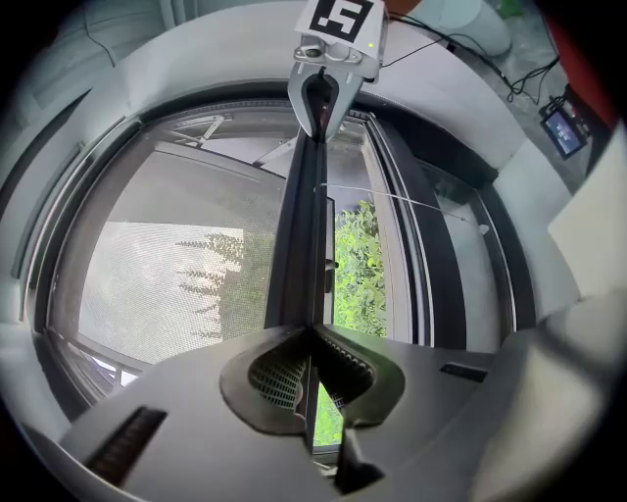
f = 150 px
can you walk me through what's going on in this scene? a wide, fisheye view looks past a gripper toward a window with dark frames and a mesh screen. green leaves show through the gap, and another gripper with a black and white square marker is at the top. the room around it looks mostly white, with some cables and a small screen off to the right.
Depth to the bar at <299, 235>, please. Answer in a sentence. The range from the camera to the bar at <299, 235> is 13.4 cm.
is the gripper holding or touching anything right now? the gripper at the top seems to have its tips at the dark window frame, while the near one doesn't clearly hold anything.
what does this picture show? it's a fisheye shot of two grippers at a dark-framed window with greenery outside.
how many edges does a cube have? a cube has 12 edges.
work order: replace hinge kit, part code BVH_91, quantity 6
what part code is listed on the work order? the part code is BVH_91.
